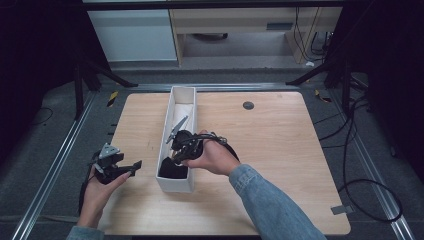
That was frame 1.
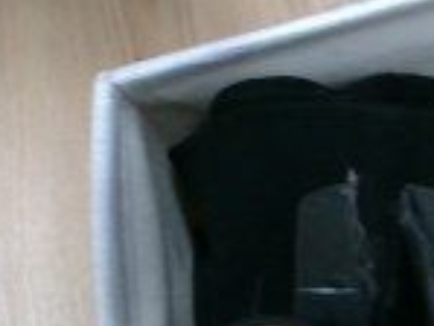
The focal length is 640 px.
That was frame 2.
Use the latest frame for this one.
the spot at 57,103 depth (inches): 10.5
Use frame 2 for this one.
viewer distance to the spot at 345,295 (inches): 3.0
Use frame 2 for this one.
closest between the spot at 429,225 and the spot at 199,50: spot at 429,225
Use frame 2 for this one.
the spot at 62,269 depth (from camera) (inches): 9.6
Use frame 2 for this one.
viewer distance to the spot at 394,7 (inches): 5.4
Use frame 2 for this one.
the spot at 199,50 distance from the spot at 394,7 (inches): 1.7
